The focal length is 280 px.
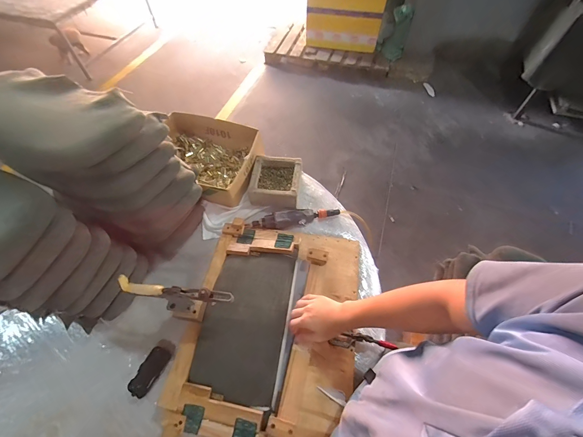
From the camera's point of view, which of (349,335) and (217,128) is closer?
(349,335)

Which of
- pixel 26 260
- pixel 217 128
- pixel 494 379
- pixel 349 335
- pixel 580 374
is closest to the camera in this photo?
pixel 580 374

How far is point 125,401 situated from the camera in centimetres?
68.0

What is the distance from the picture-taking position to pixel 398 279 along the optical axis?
1.655 m

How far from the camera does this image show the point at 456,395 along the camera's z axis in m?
0.239

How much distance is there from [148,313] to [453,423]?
775mm

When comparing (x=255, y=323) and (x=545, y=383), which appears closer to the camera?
(x=545, y=383)

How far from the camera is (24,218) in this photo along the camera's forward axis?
0.507 meters

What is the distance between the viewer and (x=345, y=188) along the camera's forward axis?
81.08 inches

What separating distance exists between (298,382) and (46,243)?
607 mm

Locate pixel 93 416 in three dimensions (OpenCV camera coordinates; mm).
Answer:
(-472, 474, 662)

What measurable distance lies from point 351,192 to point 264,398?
1.625m

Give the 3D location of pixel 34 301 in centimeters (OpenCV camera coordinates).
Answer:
(-50.9, 16.4, 54.8)

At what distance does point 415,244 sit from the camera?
1.679 meters

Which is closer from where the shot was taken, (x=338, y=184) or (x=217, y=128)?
(x=217, y=128)

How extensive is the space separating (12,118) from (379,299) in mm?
952

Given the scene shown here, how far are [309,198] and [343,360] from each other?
1.709ft

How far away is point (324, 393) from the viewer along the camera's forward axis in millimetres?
645

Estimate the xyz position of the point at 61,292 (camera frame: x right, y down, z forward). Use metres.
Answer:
(-0.510, 0.166, 0.616)

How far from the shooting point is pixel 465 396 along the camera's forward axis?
0.759 ft

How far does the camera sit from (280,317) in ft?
2.259

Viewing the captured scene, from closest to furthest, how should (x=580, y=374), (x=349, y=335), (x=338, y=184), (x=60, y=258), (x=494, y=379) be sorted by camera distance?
1. (x=580, y=374)
2. (x=494, y=379)
3. (x=60, y=258)
4. (x=349, y=335)
5. (x=338, y=184)

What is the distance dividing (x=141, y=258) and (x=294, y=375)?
1.756 ft
